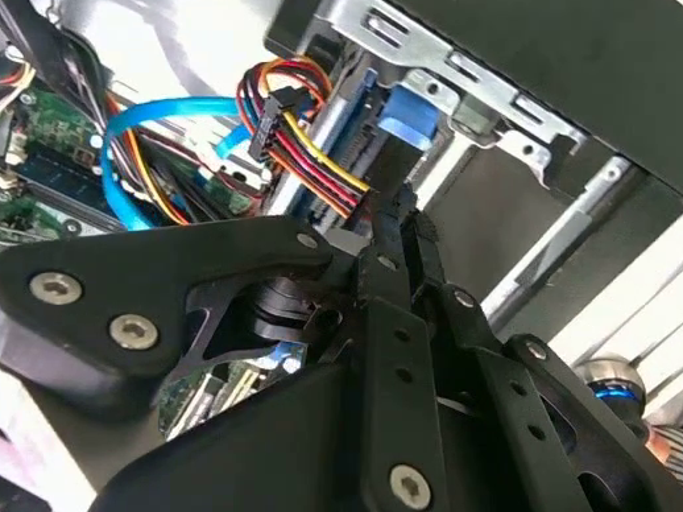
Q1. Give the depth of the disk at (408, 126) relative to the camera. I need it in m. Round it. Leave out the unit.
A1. 0.15

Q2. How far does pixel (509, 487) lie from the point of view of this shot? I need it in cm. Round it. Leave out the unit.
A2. 8

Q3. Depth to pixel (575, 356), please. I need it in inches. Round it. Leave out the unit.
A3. 16

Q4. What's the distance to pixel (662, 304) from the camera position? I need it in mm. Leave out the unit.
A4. 384

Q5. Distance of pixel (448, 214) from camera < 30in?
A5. Yes.

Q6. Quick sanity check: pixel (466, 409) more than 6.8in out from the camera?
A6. No.

